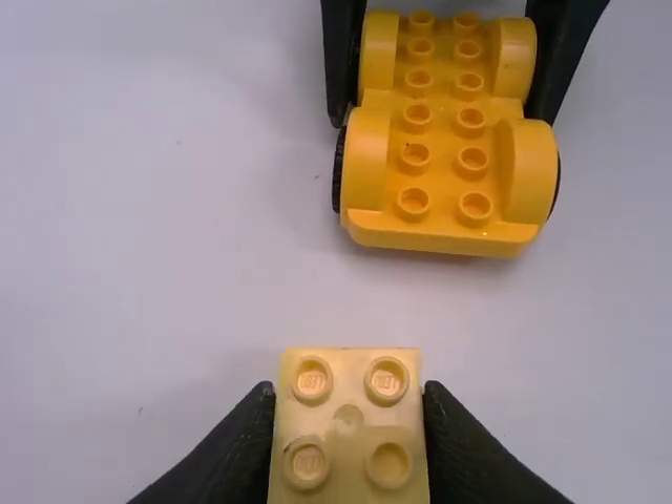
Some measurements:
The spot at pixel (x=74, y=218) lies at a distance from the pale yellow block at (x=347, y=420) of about 0.114 metres.
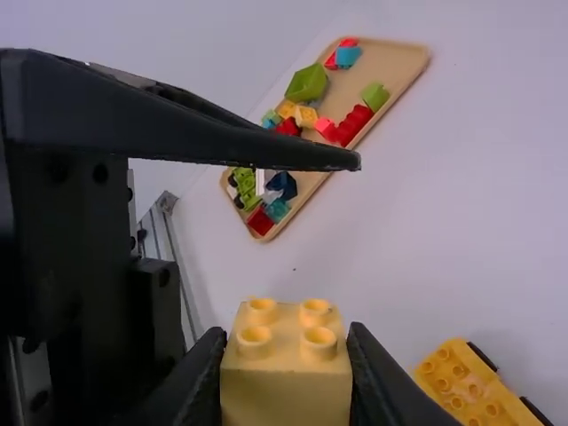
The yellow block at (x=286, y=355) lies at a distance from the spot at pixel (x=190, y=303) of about 0.531 metres.
